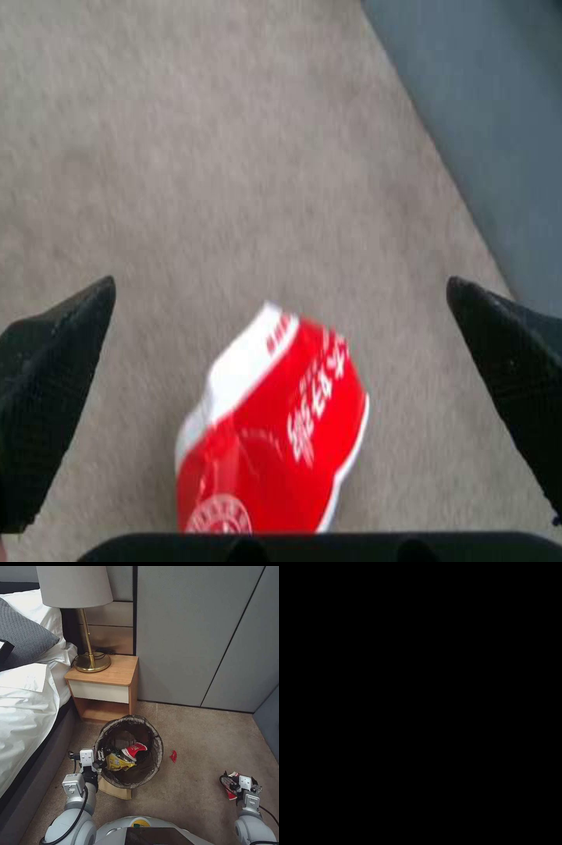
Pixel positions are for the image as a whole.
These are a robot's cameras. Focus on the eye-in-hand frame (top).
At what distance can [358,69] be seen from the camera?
0.556 metres

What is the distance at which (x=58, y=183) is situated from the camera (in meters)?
0.291

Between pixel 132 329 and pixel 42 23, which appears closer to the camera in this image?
pixel 132 329

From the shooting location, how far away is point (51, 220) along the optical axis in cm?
27.3

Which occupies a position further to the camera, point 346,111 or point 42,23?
point 346,111

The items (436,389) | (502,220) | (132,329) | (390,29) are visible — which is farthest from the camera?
(390,29)

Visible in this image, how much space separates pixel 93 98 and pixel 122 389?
228 mm

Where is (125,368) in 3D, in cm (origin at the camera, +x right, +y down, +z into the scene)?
(-10.3, 4.3, 24.4)

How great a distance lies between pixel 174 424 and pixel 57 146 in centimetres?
20.8

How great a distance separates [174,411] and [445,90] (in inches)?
17.42

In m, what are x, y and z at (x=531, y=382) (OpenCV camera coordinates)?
(0.057, 0.017, 0.091)

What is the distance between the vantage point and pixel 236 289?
11.95 inches

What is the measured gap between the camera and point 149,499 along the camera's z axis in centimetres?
21.4

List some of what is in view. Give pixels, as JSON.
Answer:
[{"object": "crushed red-and-white cup", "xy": [279, 438]}]

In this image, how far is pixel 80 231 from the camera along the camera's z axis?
0.278 meters

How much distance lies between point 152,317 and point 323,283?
0.487 ft

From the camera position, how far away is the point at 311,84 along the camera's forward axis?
0.491m

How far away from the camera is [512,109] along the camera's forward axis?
41.8 cm
